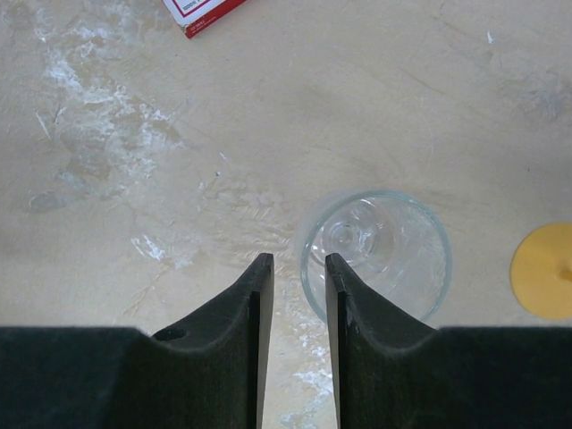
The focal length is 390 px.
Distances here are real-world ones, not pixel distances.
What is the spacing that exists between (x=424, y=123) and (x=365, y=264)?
110mm

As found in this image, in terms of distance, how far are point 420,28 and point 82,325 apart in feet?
1.055

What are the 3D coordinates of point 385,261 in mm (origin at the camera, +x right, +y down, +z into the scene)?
(74, 35, 282)

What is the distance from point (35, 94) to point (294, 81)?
6.95 inches

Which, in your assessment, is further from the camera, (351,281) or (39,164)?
(39,164)

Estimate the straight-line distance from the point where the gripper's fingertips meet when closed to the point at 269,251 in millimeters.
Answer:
133

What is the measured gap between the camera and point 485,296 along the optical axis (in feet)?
0.936

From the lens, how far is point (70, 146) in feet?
0.896

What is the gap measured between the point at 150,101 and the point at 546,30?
286 millimetres

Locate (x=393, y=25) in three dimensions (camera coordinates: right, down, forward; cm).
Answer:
(7.6, -13.3, 27.0)

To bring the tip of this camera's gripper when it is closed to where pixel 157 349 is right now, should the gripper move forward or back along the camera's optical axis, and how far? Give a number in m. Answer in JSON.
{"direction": "back", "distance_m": 0.109}

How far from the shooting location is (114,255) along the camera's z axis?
11.01 inches

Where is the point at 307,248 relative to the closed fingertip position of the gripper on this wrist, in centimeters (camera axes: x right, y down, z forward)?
(1.0, 0.7, 13.2)

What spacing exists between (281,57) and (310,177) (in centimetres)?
8.5

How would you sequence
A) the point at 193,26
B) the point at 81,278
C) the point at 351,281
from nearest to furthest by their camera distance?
the point at 351,281, the point at 193,26, the point at 81,278

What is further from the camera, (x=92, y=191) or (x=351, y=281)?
(x=92, y=191)

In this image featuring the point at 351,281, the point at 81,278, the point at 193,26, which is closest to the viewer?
the point at 351,281

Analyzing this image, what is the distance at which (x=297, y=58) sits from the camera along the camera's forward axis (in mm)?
271

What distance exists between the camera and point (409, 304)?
28.5cm

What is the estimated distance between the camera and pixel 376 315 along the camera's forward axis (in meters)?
0.084

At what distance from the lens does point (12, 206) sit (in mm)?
276

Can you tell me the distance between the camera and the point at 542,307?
0.285 m

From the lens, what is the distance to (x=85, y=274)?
28.0cm

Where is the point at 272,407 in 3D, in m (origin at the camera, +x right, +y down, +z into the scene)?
(-0.010, 0.146, 0.290)

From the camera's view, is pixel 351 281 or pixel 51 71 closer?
pixel 351 281

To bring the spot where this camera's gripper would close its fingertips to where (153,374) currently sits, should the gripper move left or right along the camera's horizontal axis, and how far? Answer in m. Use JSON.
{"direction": "left", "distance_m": 0.019}
